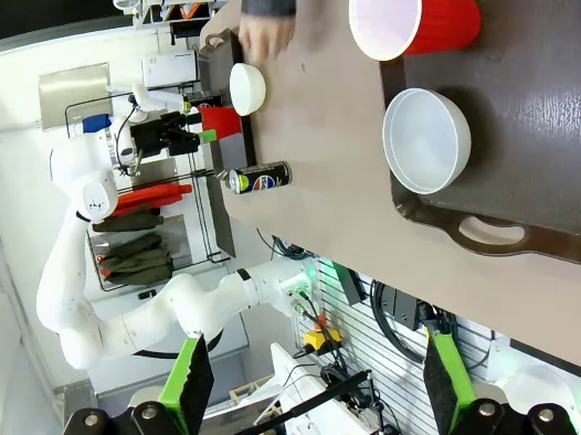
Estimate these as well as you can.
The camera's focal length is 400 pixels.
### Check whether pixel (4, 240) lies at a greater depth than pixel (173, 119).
Yes.

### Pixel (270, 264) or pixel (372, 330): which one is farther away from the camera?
Pixel (270, 264).

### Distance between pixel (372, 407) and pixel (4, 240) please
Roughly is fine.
426 cm.

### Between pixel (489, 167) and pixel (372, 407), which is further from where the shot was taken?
Pixel (372, 407).

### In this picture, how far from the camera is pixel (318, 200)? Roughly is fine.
73 cm.

